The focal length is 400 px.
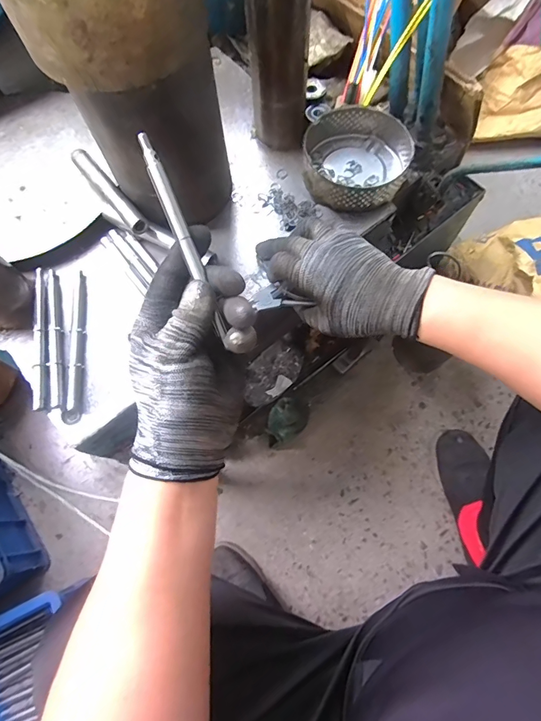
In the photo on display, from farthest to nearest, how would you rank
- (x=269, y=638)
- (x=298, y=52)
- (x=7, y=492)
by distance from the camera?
(x=7, y=492), (x=298, y=52), (x=269, y=638)

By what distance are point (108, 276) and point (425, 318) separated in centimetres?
34.6

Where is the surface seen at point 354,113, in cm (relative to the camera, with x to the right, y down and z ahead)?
(10.5, -30.6, 50.0)

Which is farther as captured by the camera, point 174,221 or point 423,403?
point 423,403

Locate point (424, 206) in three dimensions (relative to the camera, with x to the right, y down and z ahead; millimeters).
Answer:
(251, -251, 657)

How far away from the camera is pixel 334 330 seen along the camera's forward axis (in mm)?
407

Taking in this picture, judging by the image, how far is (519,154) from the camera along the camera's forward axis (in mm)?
1081

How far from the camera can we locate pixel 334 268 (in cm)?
38.2

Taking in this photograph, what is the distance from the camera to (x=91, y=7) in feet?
0.839

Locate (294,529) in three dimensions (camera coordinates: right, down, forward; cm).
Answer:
(4.6, 33.1, 79.0)

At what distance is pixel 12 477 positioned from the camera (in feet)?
2.810

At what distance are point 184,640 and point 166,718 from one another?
0.133 feet

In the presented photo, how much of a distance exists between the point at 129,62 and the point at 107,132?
0.088 m

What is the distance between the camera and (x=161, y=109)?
34.1 centimetres

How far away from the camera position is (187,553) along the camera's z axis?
0.902 ft

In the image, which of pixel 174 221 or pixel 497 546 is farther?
pixel 497 546

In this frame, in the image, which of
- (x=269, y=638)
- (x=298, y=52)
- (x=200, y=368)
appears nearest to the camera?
(x=200, y=368)

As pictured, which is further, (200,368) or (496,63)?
(496,63)

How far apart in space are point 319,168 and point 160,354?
365mm

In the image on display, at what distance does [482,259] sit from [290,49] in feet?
2.004

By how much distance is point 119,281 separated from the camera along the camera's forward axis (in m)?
0.461

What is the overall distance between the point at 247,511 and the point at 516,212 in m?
1.025

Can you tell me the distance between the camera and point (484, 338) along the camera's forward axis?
342 millimetres
